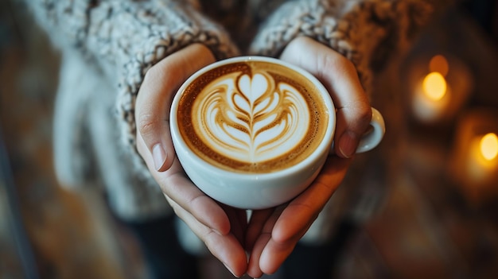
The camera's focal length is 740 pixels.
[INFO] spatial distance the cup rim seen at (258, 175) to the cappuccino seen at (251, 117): 0.05m
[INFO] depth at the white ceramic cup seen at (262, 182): 0.43m
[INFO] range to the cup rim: 0.43m
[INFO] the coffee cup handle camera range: 0.47m
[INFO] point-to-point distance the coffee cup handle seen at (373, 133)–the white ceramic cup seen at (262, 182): 0.09m
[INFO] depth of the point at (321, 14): 0.52m
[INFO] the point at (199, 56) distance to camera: 0.49m
